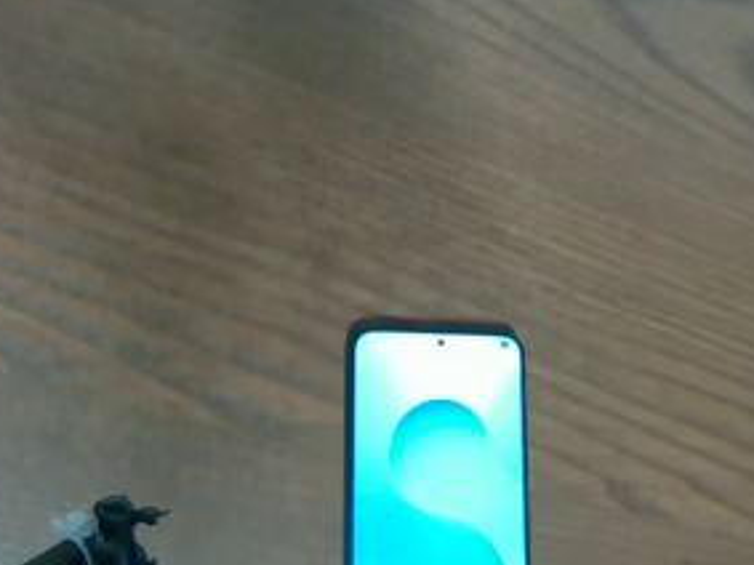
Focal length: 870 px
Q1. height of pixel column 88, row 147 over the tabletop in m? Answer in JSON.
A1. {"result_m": 0.000}

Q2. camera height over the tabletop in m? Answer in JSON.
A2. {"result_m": 0.331}

